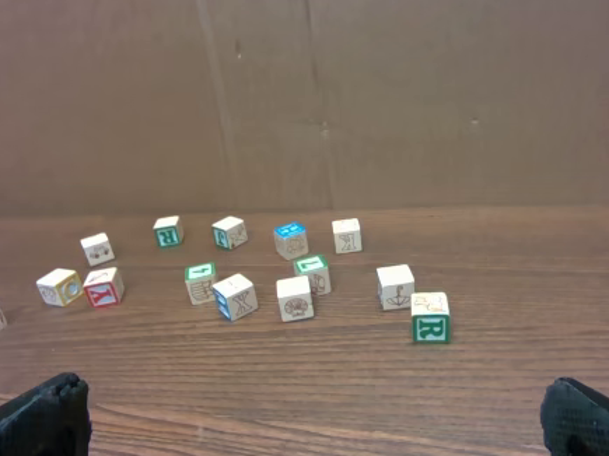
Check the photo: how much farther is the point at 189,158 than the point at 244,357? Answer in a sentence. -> From the camera, the point at 189,158 is more distant than the point at 244,357 by 299 millimeters.
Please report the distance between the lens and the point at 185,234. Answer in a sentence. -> The camera is separated from the point at 185,234 by 643 millimeters.
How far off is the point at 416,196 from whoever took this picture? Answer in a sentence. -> The picture puts the point at 416,196 at a depth of 604 millimeters.
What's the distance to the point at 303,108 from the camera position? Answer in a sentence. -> From the lens, the point at 303,108 is about 597 millimeters away.
